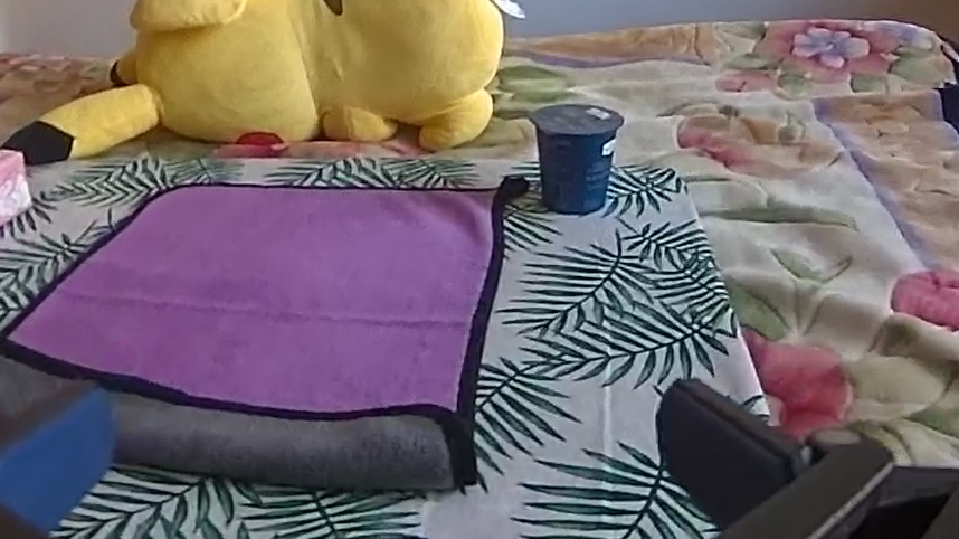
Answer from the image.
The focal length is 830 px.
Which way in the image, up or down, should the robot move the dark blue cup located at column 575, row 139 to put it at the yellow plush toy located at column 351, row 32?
Up
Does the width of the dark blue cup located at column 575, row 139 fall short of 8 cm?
Yes
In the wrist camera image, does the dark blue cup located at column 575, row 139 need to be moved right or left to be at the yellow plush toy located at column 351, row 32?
Left
